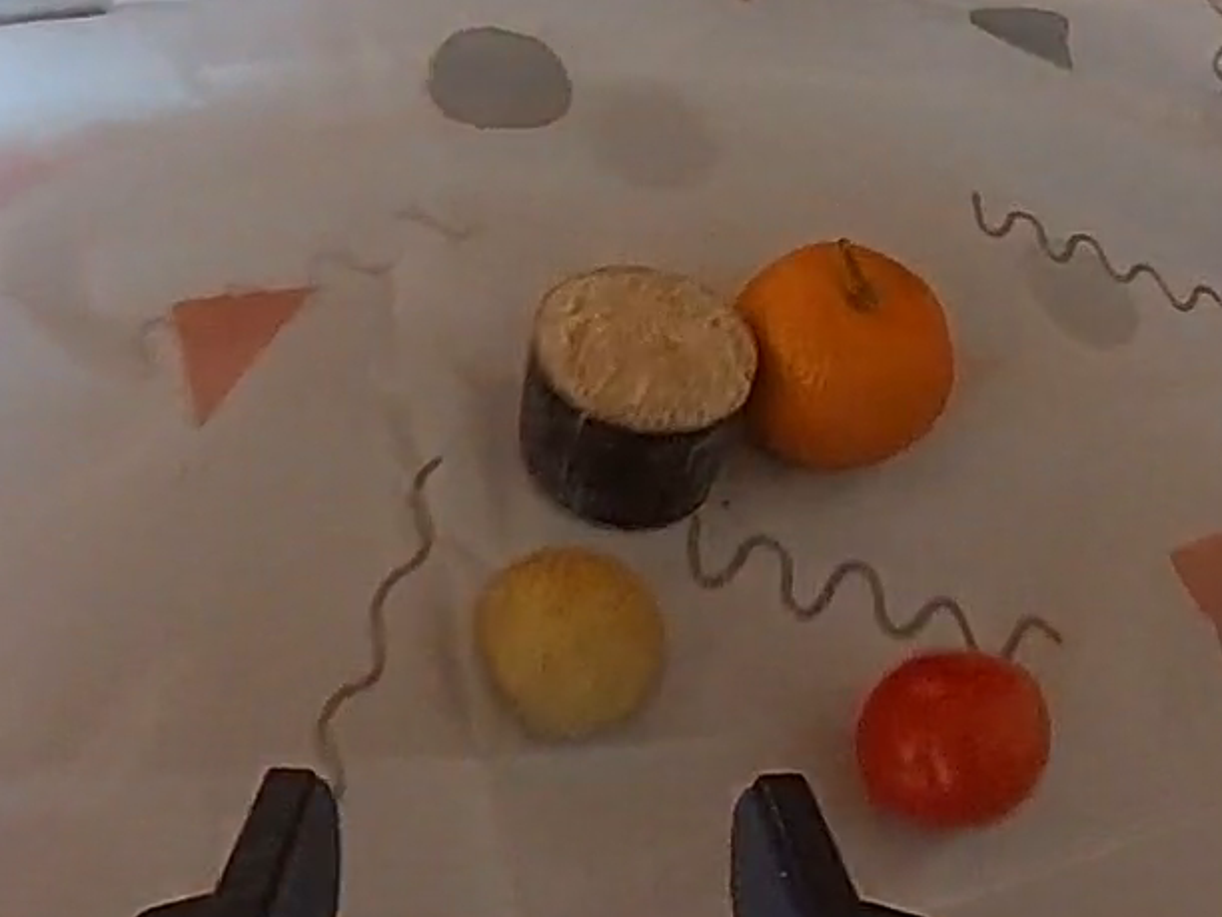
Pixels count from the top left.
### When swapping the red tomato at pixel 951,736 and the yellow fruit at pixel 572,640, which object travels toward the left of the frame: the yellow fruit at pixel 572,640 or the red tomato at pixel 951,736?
The red tomato.

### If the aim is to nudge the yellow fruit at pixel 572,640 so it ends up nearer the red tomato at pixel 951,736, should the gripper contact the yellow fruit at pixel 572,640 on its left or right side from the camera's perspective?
Left.

